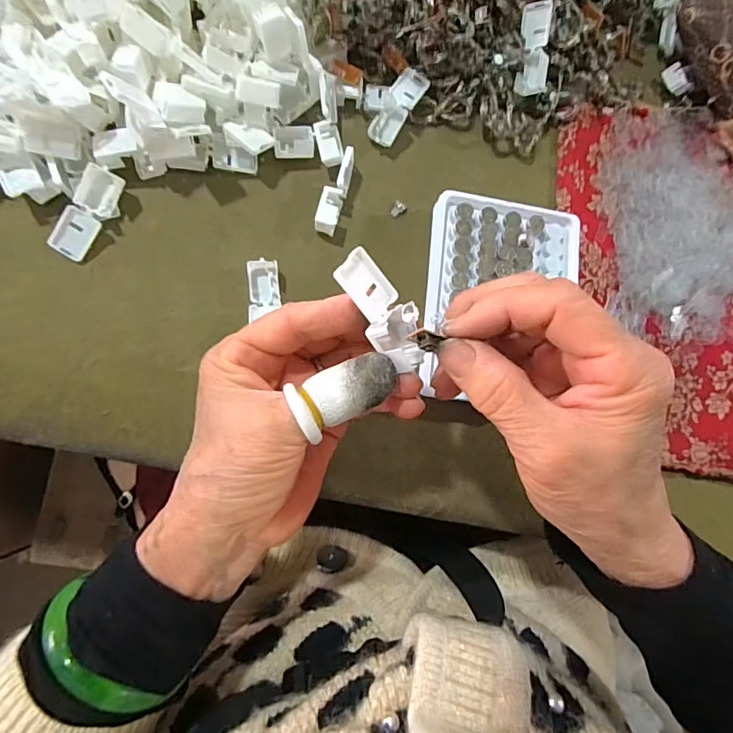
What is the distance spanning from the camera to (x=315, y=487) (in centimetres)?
23.7

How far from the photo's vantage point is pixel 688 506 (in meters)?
0.333

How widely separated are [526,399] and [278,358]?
111mm

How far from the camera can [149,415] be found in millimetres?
287

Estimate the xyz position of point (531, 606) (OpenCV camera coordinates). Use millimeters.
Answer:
(126, 182, 371)

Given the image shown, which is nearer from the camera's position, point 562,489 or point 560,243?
point 562,489

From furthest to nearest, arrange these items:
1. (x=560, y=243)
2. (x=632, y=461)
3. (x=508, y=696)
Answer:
(x=560, y=243), (x=508, y=696), (x=632, y=461)

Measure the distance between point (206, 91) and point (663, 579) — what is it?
1.104 ft

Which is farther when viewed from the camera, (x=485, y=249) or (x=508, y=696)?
(x=485, y=249)

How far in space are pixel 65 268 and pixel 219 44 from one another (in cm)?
16.1

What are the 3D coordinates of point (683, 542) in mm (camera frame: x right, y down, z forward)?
(130, 72, 198)

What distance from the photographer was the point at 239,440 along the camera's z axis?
19.8 cm

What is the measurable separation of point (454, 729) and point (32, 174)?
35.2 centimetres

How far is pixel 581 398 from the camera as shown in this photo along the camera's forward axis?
6.98 inches

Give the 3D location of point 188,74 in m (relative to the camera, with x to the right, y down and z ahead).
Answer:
(-0.101, -0.167, 0.277)

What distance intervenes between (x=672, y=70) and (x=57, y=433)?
48.8 cm

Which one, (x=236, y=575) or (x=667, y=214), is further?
(x=667, y=214)

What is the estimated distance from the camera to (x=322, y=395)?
20.1 centimetres

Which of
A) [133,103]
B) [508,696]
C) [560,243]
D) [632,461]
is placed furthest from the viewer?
[560,243]

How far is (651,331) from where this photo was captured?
1.104 ft

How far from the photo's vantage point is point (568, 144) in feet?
1.148

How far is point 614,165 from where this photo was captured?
13.73 inches

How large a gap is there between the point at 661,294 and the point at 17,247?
0.413m
